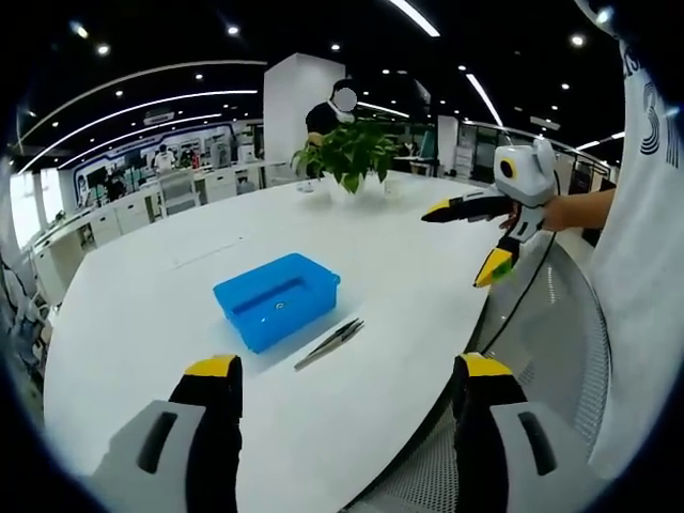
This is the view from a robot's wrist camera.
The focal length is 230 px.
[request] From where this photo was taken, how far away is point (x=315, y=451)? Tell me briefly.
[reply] Point (x=315, y=451) sits about 15.8 cm away.
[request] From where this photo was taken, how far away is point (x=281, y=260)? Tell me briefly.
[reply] Point (x=281, y=260) sits about 38.5 cm away.
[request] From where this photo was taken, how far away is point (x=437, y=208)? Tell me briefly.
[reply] Point (x=437, y=208) sits about 30.2 cm away.
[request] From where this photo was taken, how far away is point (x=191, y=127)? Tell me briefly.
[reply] Point (x=191, y=127) sits about 386.1 cm away.
